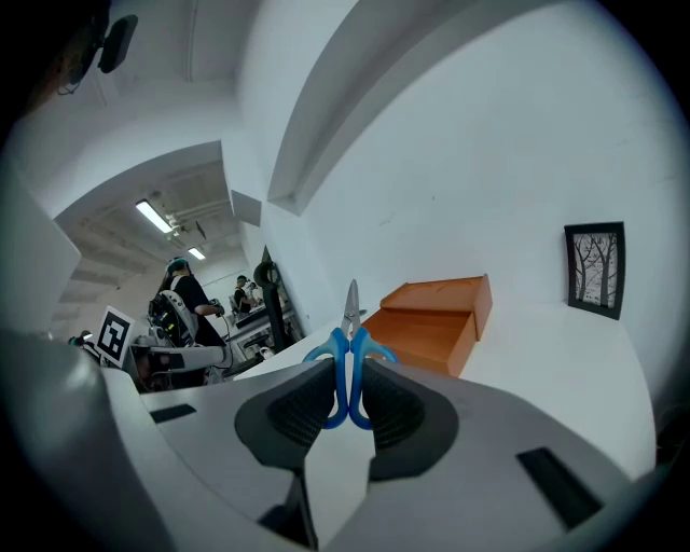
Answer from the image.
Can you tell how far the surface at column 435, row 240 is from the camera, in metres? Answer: Maybe 0.539 metres.
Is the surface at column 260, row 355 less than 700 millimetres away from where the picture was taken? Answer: No.
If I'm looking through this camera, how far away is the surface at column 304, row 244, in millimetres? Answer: I'd say 1255 millimetres.
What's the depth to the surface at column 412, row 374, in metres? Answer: 0.072 metres, roughly.
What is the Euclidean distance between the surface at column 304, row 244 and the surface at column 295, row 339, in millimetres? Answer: approx 959 millimetres
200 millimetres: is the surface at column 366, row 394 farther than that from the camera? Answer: No.
